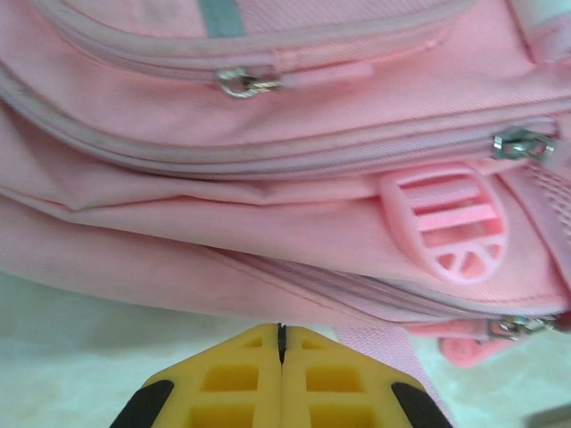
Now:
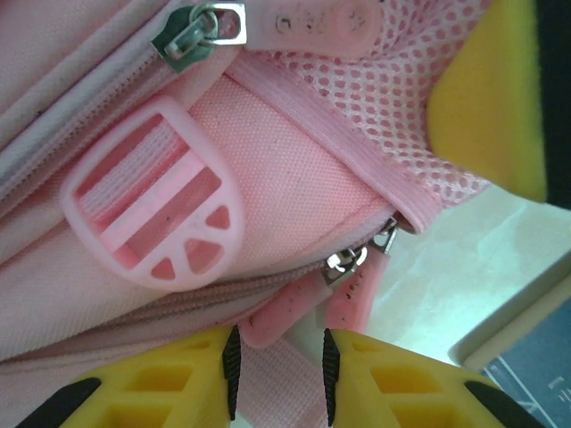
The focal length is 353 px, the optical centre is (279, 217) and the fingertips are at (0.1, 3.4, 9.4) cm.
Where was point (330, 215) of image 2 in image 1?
[531, 288]
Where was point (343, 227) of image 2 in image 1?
[533, 301]
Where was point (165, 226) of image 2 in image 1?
[454, 235]
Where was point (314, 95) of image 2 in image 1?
[550, 210]
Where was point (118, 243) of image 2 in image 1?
[424, 228]
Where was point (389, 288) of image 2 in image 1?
[502, 352]
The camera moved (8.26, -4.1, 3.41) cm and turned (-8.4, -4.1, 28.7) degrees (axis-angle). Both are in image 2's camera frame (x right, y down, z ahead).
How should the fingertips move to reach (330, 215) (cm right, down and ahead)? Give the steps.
Same point in image 1: (531, 288)
Lens distortion: small
With the camera's turn undone = (531, 288) rotated by (8.4, 4.1, -28.7) degrees = (563, 96)
Parallax in x = 563 - 330 = 233 px
Pixels from centre = 563 - 279 = 284 px
Depth = (focal length × move right - pixels from centre × move ahead) / parallax = (353 × 8.26 - 284 × 3.41) / 233 = (2915.78 - 968.44) / 233 = 1947.34 / 233 = 8.4 cm
Right of the camera = (x - centre x) × depth / focal length = (330 - 279) × 8.4 / 353 = 1.2 cm
Down from the camera = (y - centre y) × depth / focal length = (215 - 217) × 8.4 / 353 = 0.0 cm
From the fingertips = (right, down, depth) - fingertips = (1.2, 0.0, 8.4) - (0.1, 3.4, 9.4) = (1.1, -3.4, -1.0) cm
Between the fingers? no
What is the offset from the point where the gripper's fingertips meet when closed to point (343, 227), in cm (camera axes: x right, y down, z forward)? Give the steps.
Same point in image 1: (533, 301)
Lens distortion: small
With the camera's turn undone = (533, 301) rotated by (8.4, 4.1, -28.7) degrees = (570, 108)
Parallax in x = 570 - 343 = 227 px
Pixels from centre = 570 - 279 = 291 px
Depth = (focal length × move right - pixels from centre × move ahead) / parallax = (353 × 8.26 - 291 × 3.41) / 227 = (2915.78 - 992.31) / 227 = 1923.47 / 227 = 8.5 cm
Right of the camera = (x - centre x) × depth / focal length = (343 - 279) × 8.5 / 353 = 1.5 cm
Down from the camera = (y - centre y) × depth / focal length = (227 - 217) × 8.5 / 353 = 0.2 cm
From the fingertips = (right, down, depth) - fingertips = (1.5, 0.2, 8.5) - (0.1, 3.4, 9.4) = (1.4, -3.2, -0.9) cm
Between the fingers? no
